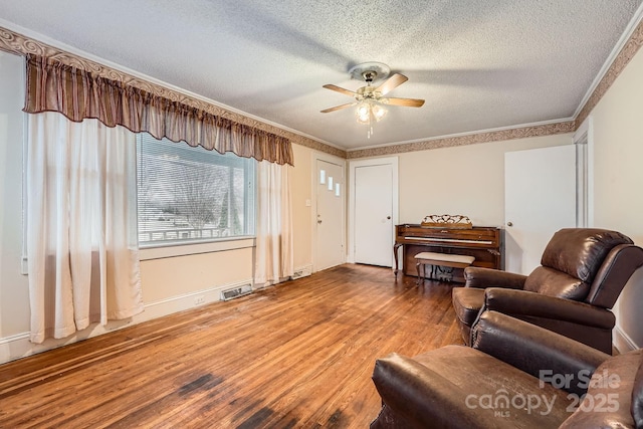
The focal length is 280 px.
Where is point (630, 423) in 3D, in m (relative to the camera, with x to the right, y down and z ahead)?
(0.56, 0.38, 0.51)

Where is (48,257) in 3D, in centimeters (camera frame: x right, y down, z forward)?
(-208, 33, 215)

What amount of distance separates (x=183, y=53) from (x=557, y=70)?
3226mm

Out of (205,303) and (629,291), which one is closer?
(629,291)

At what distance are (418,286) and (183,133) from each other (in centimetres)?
354

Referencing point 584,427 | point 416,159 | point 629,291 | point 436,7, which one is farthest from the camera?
point 416,159

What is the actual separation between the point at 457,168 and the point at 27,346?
17.3ft

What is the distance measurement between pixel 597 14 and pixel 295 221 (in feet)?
12.0

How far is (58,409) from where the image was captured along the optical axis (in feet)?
4.99

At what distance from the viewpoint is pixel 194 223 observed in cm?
322

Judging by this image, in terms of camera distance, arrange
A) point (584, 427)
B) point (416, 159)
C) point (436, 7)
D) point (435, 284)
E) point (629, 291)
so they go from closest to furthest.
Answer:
1. point (584, 427)
2. point (436, 7)
3. point (629, 291)
4. point (435, 284)
5. point (416, 159)

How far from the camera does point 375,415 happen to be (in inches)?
58.6

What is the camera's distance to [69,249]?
7.16 ft

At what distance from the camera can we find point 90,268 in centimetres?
230

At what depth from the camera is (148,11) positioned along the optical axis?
5.89 ft

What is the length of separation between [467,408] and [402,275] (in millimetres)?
4056

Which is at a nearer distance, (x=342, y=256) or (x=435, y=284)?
(x=435, y=284)

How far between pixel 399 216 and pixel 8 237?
15.5 feet

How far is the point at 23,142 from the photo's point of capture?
79.9 inches

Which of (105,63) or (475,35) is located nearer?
(475,35)

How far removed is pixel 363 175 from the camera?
5.45 m

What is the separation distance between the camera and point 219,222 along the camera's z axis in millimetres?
3498

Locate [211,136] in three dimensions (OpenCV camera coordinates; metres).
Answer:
(-1.24, -0.88, 3.17)
